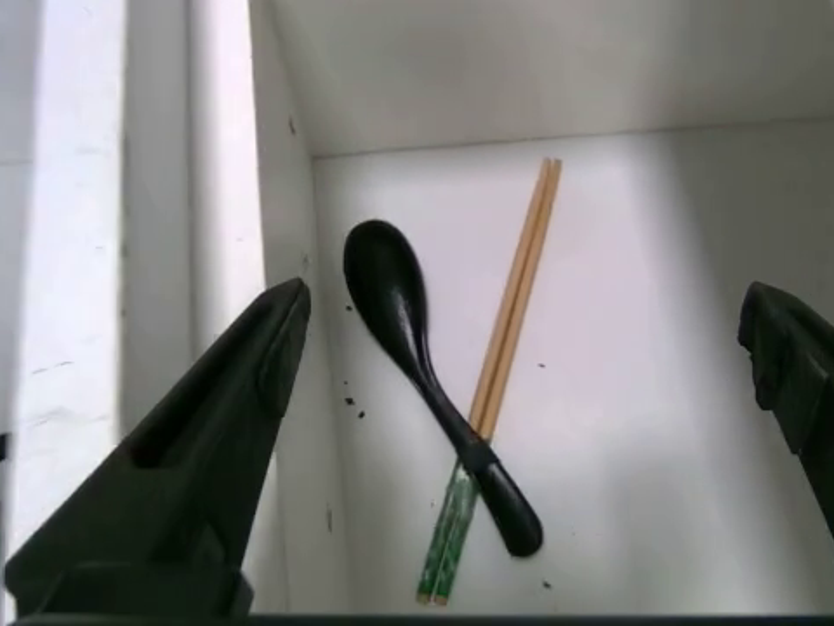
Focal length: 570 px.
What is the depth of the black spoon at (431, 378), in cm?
26.9
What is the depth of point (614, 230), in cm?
31.3
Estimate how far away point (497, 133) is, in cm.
31.3
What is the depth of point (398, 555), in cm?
25.4
